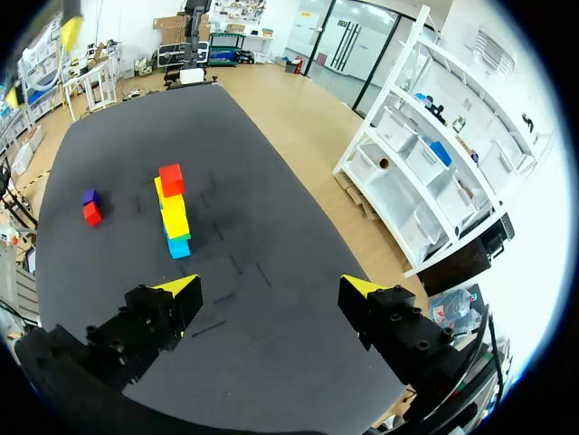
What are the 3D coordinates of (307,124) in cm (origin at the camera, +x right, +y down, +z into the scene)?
(34.0, -98.4, 200.8)

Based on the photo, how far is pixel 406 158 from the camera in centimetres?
109.0

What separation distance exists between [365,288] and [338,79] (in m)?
3.668

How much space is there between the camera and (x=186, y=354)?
7.61 inches

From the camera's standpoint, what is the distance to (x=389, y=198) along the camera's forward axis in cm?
142.8

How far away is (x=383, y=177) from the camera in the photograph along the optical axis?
155.0 centimetres

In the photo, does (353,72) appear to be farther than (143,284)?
Yes

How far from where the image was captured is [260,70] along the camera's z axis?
2784mm

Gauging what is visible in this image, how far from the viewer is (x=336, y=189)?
1536 mm

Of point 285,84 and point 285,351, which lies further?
point 285,84

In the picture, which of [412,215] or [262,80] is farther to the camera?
[262,80]

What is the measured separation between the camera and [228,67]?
8.561ft

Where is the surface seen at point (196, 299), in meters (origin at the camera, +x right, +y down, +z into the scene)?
(-0.044, 0.048, 0.090)

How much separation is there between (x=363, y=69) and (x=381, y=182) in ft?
7.182

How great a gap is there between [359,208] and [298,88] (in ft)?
7.559

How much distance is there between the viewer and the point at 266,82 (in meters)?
2.485

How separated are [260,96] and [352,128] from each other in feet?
4.294

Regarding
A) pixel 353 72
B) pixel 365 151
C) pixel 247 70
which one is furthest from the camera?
pixel 247 70

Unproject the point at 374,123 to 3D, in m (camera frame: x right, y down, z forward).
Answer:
(1.639, -1.465, 2.672)

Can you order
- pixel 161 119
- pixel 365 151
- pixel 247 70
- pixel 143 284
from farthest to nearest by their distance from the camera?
pixel 247 70 > pixel 365 151 > pixel 161 119 > pixel 143 284

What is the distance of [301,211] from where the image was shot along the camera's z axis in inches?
15.37

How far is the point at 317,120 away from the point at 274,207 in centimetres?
212.9

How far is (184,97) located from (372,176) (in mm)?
1344
